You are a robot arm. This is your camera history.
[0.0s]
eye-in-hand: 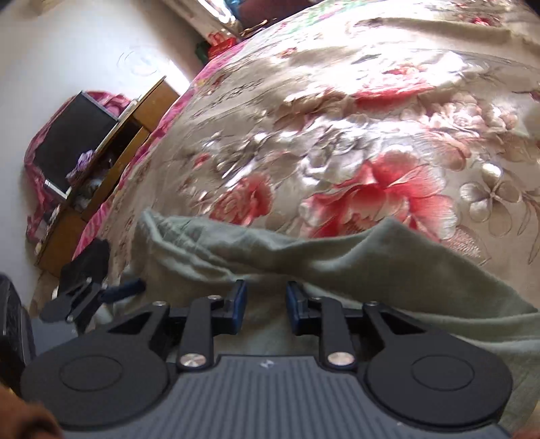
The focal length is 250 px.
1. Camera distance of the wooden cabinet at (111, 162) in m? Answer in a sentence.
I'd estimate 1.266 m.
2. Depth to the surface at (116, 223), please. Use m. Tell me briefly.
Somewhere near 0.533 m.
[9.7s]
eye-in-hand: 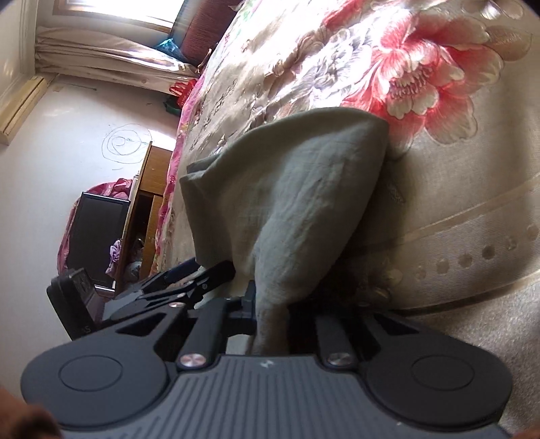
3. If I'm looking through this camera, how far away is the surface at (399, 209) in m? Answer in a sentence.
I'd estimate 0.099 m.
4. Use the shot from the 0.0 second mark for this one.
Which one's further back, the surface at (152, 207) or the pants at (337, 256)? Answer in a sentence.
The surface at (152, 207), it's more distant.
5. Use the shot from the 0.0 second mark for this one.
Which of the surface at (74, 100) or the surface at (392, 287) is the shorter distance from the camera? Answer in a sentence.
The surface at (392, 287) is nearer.
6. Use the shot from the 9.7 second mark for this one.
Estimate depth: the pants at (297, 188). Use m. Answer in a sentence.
It's 0.100 m away.
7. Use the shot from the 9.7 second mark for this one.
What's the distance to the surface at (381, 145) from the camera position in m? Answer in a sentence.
It's roughly 0.090 m from the lens.
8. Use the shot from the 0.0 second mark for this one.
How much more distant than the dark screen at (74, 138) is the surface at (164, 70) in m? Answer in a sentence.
The surface at (164, 70) is 0.602 m farther back.
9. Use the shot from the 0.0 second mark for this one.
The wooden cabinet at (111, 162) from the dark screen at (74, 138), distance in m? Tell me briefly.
~0.422 m
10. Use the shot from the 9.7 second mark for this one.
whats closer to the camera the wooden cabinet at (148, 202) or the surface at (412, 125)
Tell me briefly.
Should be the surface at (412, 125).
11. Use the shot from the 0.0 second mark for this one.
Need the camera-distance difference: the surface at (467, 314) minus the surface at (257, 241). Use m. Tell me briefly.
Approximately -0.080 m.
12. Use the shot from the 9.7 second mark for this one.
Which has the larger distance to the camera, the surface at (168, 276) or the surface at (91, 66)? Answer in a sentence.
My answer is the surface at (91, 66).
